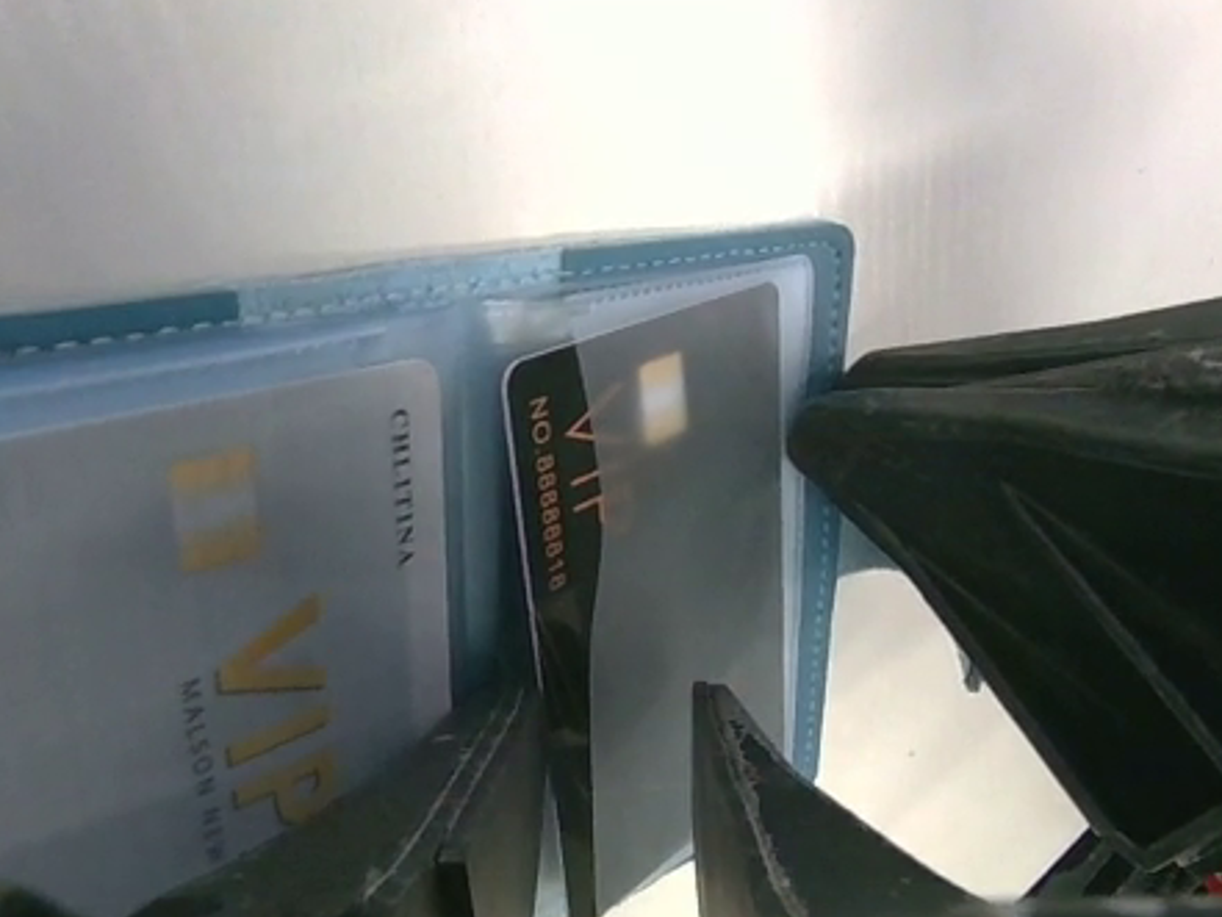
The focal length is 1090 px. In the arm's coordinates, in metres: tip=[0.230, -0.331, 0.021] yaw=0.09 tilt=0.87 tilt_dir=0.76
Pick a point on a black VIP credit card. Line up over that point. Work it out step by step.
Black VIP credit card: at (647, 428)
Where the gripper would land: (592, 676)
Offset right in the image ≈ 0.012 m
Offset up in the image ≈ 0.033 m
Image right, in the arm's axes = (cos(yaw), sin(yaw)) = (cos(0.09), sin(0.09)) = (0.996, 0.090)
Image up, in the arm's axes = (-sin(yaw), cos(yaw)) = (-0.090, 0.996)
Move = offset right * image right + offset up * image up = 0.012 * (0.996, 0.090) + 0.033 * (-0.090, 0.996) = (0.009, 0.034) m
New position = tip + move = (0.230, -0.331) + (0.009, 0.034) = (0.239, -0.297) m
Distance to move = sqrt(0.009^2 + 0.034^2) = 0.035 m
Lined up already (within 0.02 m)? 0.035 >= 0.02, so no
